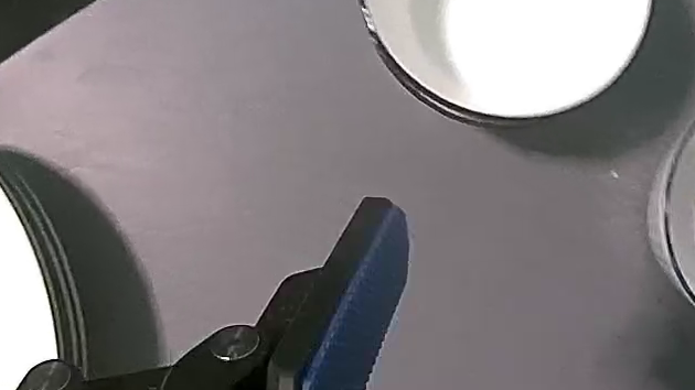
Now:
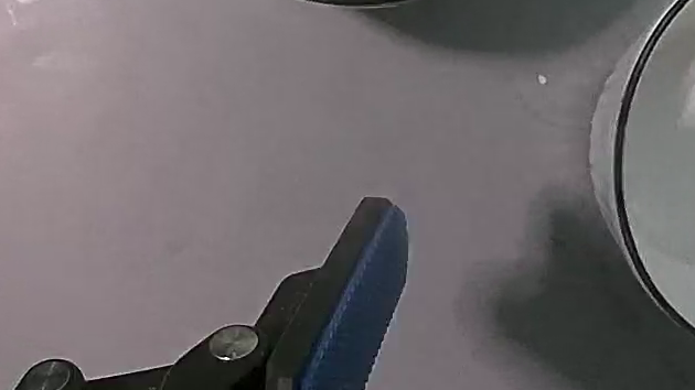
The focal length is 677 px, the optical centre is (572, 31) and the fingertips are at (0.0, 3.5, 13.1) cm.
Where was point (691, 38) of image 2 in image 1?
out of view
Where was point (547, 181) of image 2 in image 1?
[619, 244]
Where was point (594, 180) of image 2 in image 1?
[652, 240]
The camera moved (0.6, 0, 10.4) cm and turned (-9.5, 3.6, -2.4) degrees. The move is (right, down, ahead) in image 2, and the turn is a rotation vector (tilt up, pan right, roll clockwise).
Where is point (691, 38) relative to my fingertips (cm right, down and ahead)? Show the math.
Match in image 1: out of view, so can't triangulate
Depth by eye: about 20.4 cm
Right of the camera = (x - centre x) * depth / focal length = (691 - 572) * 20.4 / 677 = 3.6 cm
Down from the camera = (y - centre y) * depth / focal length = (38 - 31) * 20.4 / 677 = 0.2 cm
Offset = (right, down, depth) - fingertips = (3.6, 0.2, 20.4) - (0.0, 3.5, 13.1) = (3.6, -3.3, 7.3) cm
Between the fingers? no
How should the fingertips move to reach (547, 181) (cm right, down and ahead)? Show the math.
Match in image 1: (619, 244)
Lens distortion: too large to triangulate
Depth by eye: about 19.5 cm
Right of the camera = (x - centre x) * depth / focal length = (547 - 572) * 19.5 / 677 = -0.7 cm
Down from the camera = (y - centre y) * depth / focal length = (181 - 31) * 19.5 / 677 = 4.3 cm
Offset = (right, down, depth) - fingertips = (-0.7, 4.3, 19.5) - (0.0, 3.5, 13.1) = (-0.7, 0.8, 6.4) cm
Between the fingers? no
